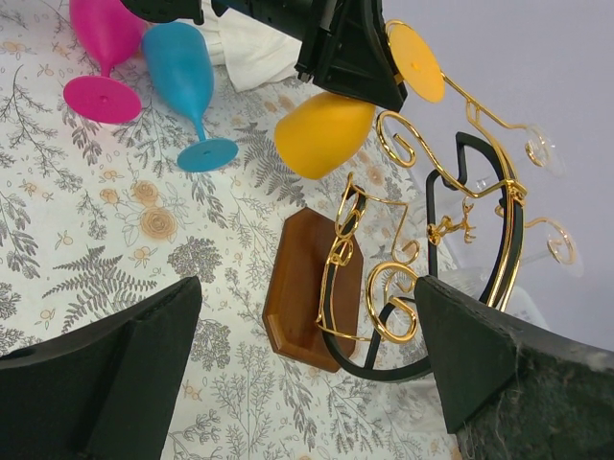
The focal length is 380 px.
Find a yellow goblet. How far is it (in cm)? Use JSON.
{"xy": [318, 136], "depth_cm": 38.2}
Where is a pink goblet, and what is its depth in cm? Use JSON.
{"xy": [109, 33], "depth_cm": 41.6}
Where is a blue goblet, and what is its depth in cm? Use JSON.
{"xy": [176, 53], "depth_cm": 44.8}
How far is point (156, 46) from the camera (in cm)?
44.7
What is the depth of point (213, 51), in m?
0.559
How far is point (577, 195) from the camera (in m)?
0.590
